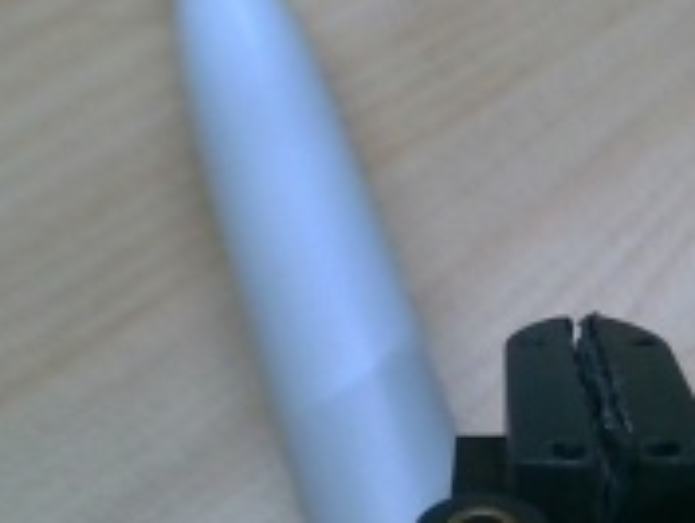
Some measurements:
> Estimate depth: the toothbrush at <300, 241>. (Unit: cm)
13.2 cm
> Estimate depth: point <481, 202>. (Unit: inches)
6.1 in
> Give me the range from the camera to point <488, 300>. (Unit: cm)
14.7 cm
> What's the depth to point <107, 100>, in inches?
6.9 in
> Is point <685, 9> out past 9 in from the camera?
no
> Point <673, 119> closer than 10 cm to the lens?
no
